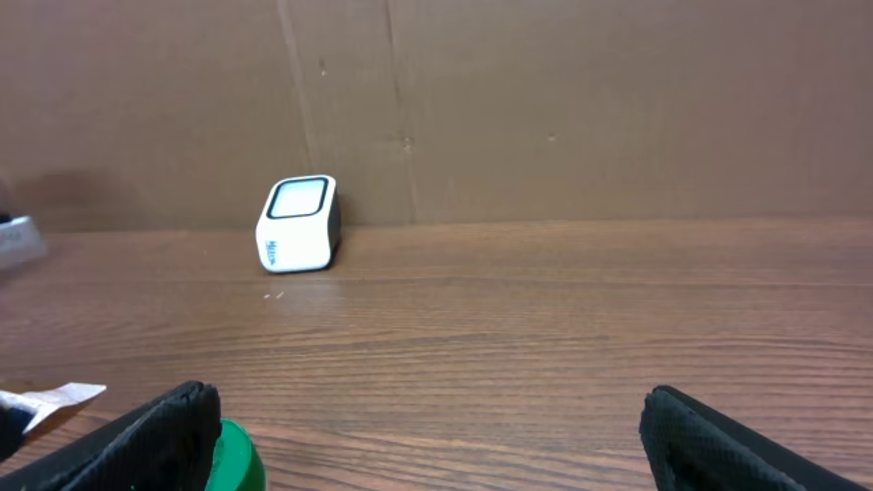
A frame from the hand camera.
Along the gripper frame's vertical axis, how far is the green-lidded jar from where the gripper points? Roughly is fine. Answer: A correction of 4 in down.
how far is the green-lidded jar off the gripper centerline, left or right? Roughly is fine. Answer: Roughly 4 in left.
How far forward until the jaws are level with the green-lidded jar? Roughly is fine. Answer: Approximately 3 in.
